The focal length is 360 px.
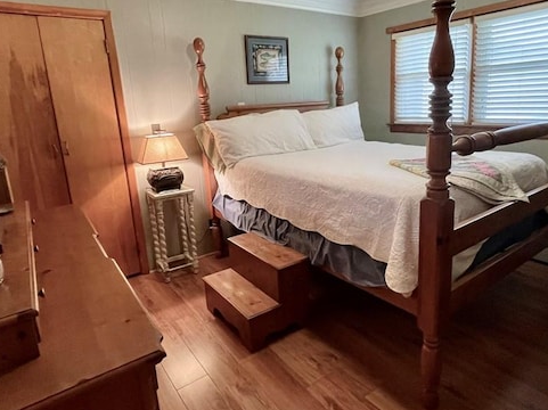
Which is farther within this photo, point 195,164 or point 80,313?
point 195,164

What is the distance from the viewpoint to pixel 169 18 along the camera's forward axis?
2721 millimetres

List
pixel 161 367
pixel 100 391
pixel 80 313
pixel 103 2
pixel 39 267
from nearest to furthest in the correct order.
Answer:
pixel 100 391 < pixel 80 313 < pixel 39 267 < pixel 161 367 < pixel 103 2

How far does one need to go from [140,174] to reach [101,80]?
0.74 m

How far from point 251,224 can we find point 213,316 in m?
0.65

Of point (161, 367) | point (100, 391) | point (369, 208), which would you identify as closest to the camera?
point (100, 391)

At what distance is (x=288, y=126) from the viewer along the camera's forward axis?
2968 mm

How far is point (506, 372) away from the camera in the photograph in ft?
5.64

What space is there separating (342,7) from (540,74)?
1973 millimetres

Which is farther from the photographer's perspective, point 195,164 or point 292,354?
point 195,164

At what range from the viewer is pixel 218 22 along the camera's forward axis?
2.93 m

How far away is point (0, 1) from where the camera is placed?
2178 millimetres

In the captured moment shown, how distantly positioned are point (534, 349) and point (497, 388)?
41cm

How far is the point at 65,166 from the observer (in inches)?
102

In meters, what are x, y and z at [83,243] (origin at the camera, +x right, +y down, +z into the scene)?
(-0.81, 0.16, 1.59)

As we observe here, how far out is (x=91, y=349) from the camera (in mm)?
935

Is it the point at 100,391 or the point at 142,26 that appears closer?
the point at 100,391

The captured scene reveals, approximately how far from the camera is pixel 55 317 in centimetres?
106

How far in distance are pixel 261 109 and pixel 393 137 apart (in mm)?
1484

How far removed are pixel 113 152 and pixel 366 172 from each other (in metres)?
1.89

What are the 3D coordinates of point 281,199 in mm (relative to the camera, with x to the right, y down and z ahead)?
(53, -37, 2218)

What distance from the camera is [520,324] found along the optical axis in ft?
6.71

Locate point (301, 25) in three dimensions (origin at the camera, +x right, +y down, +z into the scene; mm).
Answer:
(268, -1750, 3359)
